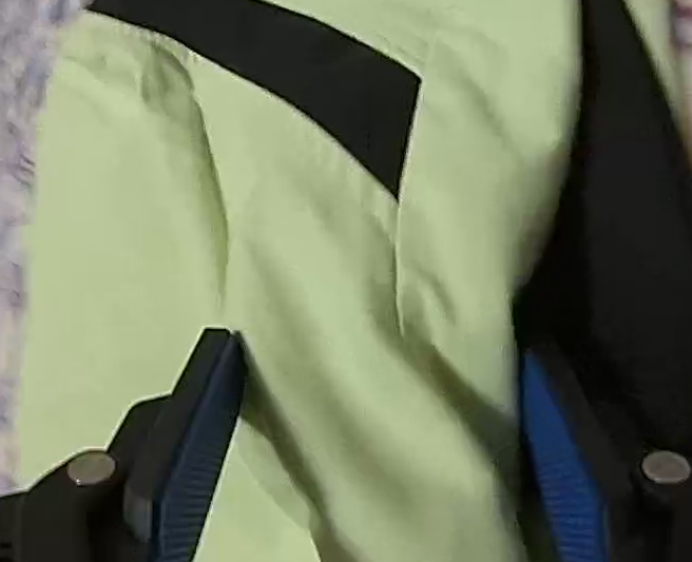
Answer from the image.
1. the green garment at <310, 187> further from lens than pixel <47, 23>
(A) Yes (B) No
(B) No
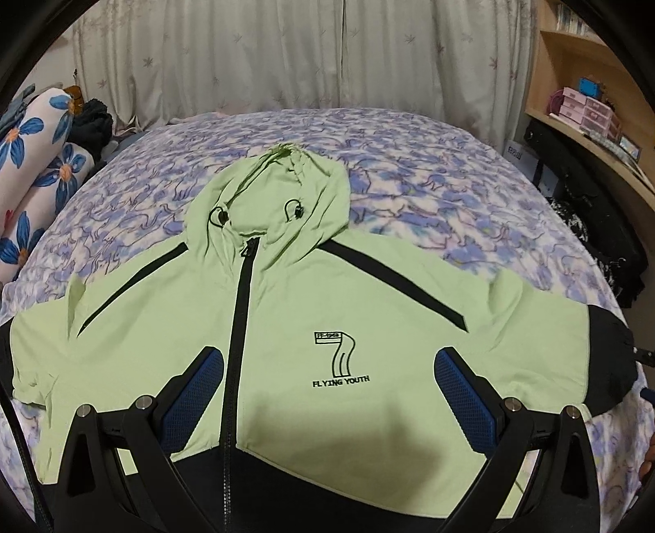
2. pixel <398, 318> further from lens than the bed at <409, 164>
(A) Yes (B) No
(B) No
